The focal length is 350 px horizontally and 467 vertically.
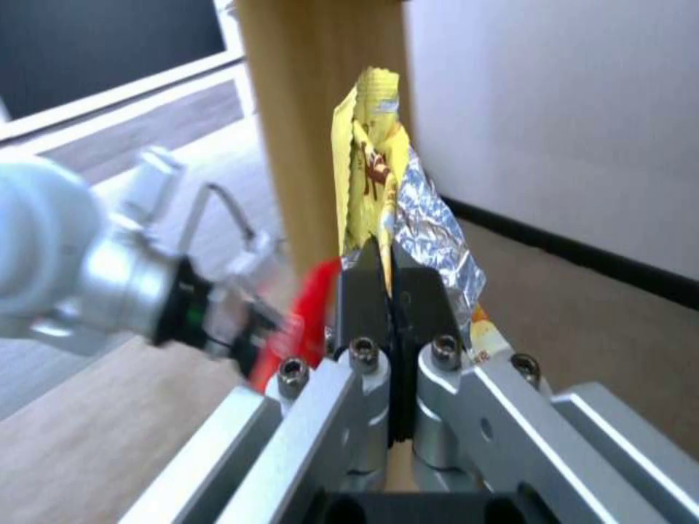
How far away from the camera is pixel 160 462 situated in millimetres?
861

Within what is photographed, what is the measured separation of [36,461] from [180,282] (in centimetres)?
98.7

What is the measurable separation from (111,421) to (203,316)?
0.882m

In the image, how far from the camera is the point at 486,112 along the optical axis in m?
1.070

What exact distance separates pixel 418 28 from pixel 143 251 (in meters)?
1.101

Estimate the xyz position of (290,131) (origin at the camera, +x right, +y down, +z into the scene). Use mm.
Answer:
(-124, -203, 732)

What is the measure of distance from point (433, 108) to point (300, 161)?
66.8cm

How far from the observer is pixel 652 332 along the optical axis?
78.7 centimetres

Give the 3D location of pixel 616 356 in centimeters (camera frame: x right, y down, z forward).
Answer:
(58.2, 15.5, 76.8)

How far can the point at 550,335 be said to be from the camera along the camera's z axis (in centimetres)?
84.7

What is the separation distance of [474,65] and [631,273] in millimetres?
594

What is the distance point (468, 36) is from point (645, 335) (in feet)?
2.423

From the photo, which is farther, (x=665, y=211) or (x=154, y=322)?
(x=665, y=211)

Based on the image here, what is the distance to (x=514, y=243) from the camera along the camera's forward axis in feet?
3.673

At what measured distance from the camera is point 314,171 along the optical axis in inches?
31.02

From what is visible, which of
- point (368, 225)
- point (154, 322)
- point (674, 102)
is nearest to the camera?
point (368, 225)

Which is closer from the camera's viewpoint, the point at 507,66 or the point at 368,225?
the point at 368,225

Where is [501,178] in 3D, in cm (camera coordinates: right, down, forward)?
(47.2, -19.7, 110.7)

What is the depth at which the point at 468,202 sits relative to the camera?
1.253 meters

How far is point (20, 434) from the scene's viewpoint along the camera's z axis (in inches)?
40.77

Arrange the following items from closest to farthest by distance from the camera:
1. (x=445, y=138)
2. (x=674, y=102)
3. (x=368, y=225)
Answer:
(x=368, y=225), (x=674, y=102), (x=445, y=138)

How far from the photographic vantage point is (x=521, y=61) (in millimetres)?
928

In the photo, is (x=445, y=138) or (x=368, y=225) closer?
(x=368, y=225)
